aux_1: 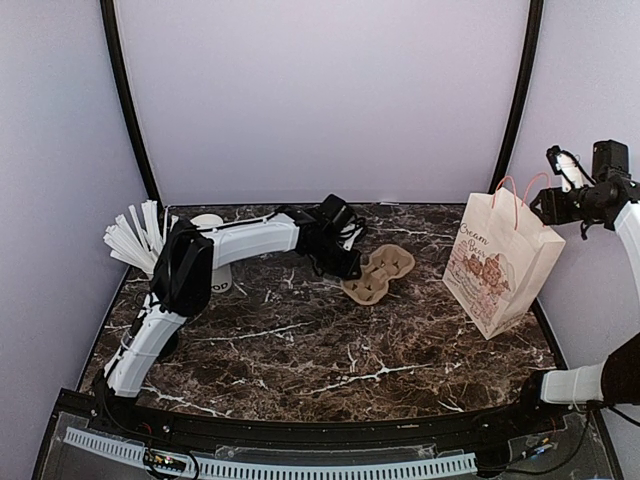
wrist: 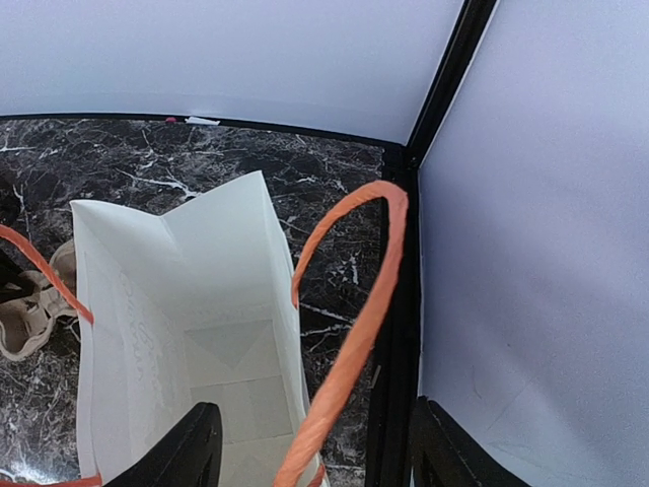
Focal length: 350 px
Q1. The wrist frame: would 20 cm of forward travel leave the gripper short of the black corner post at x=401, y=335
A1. Yes.

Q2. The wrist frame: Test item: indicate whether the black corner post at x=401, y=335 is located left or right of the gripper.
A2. Right.

